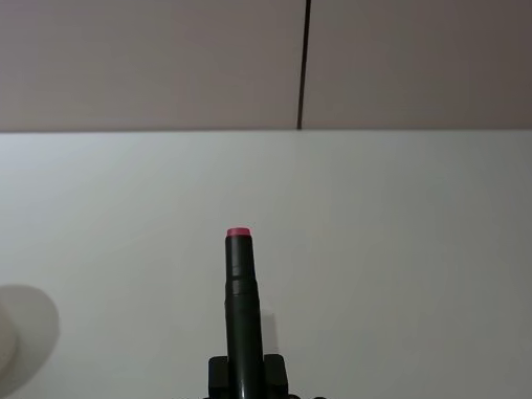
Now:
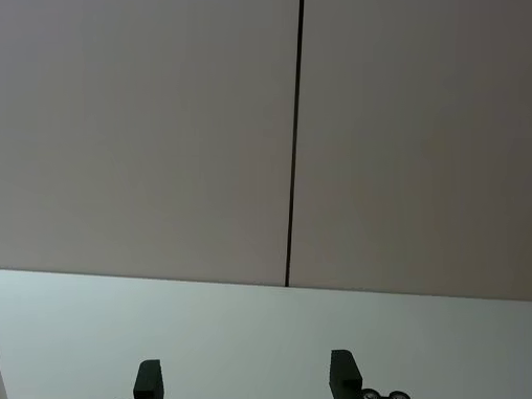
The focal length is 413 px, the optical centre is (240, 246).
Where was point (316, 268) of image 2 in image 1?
[332, 103]
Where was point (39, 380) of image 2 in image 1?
[25, 257]
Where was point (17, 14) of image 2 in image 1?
out of view
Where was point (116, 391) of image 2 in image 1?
[116, 259]
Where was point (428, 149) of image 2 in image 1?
out of view
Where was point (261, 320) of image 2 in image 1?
[271, 169]
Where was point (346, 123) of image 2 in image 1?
out of view
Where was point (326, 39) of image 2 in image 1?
out of view
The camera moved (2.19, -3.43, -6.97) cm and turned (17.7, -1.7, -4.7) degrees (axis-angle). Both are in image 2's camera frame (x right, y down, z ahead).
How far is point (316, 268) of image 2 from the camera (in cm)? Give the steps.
Same point in image 1: (332, 103)
Lens distortion: small
With the camera's turn undone = (332, 103) rotated by (-17.7, 1.7, 4.7) degrees = (346, 243)
Shift in x = 346 - 316 = 30 px
Pixels from centre = 346 - 240 = 106 px
Depth = (focal length · move right - pixels from centre · move ahead) / shift = (413 · 2.19 - 106 · (-6.97)) / 30 = (904.47 - (-738.82)) / 30 = 1643.29 / 30 = 54.8 cm
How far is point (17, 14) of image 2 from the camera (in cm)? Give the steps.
Same point in image 1: out of view, so can't triangulate
Estimated depth ≈ 43.8 cm
